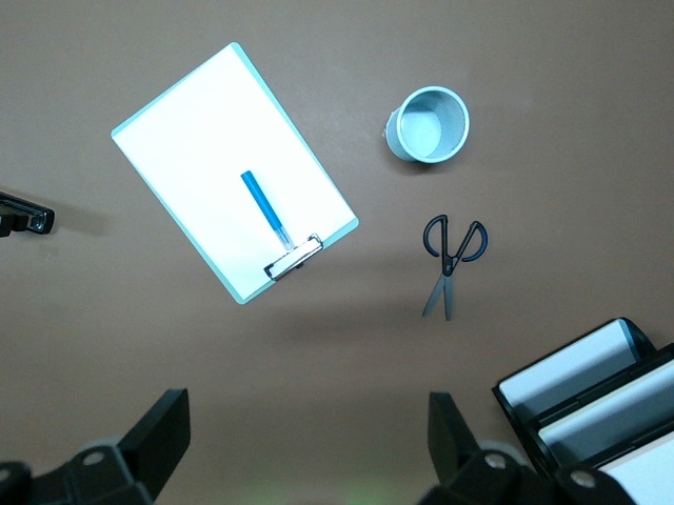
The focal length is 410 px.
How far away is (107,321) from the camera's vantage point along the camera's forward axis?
0.621 meters

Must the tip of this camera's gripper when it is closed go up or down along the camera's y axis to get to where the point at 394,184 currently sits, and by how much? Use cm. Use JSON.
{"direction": "up", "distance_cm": 16.3}

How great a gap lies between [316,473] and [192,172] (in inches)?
20.67

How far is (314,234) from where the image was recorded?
1.989 feet

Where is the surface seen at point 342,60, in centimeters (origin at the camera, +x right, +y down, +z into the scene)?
(0.5, -27.2, 56.9)

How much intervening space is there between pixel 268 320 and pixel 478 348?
1.105 ft

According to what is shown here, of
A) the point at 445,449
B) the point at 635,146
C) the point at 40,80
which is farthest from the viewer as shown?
the point at 635,146

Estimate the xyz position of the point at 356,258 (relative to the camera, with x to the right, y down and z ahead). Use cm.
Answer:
(2.6, 0.6, 61.8)

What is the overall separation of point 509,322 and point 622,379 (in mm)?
162

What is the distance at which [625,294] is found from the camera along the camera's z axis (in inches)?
25.28

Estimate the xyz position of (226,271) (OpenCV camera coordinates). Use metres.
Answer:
(-0.169, 0.026, 0.613)

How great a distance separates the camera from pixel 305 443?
0.667 m

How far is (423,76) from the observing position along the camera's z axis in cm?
57.7

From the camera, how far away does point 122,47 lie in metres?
0.556

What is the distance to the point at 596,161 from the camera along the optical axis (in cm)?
60.5

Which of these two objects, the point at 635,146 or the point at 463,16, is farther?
the point at 635,146

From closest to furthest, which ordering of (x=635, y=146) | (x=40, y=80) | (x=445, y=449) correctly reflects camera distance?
1. (x=445, y=449)
2. (x=40, y=80)
3. (x=635, y=146)

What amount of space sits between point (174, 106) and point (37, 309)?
0.372m

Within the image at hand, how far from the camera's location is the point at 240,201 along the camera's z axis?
1.955 ft

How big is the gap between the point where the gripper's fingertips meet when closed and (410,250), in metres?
0.474

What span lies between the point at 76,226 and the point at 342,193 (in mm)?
395

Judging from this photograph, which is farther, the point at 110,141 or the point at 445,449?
the point at 110,141

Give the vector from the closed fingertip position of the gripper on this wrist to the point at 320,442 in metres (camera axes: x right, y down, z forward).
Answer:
(-0.020, 0.250, 0.504)

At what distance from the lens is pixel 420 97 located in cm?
51.3

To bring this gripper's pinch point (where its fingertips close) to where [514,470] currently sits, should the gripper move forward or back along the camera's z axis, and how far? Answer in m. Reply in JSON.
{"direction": "back", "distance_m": 0.062}

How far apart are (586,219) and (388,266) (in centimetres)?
31.2

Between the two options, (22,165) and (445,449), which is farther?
(22,165)
